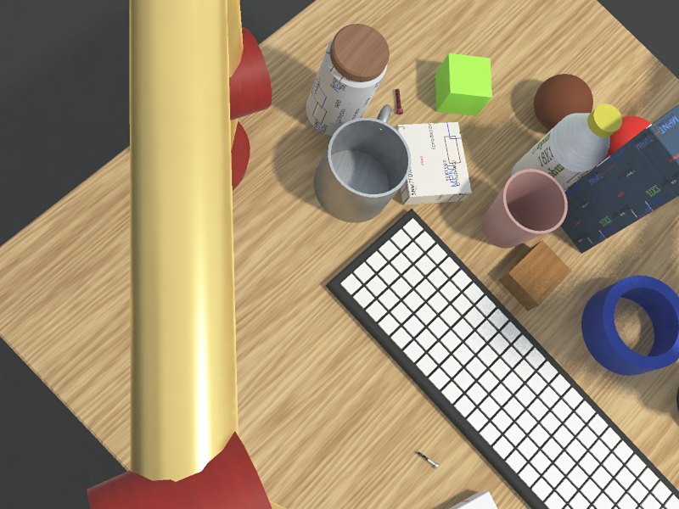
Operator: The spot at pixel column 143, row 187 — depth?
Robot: 18.0 inches from the camera.
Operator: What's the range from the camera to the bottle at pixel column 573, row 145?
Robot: I'd estimate 33.7 inches.
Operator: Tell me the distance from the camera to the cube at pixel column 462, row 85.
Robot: Estimated at 37.2 inches.
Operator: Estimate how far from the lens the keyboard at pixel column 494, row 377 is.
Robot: The keyboard at pixel column 494, row 377 sits about 35.0 inches away.
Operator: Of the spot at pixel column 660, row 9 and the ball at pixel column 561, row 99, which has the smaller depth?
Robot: The ball at pixel column 561, row 99, by the look of it.
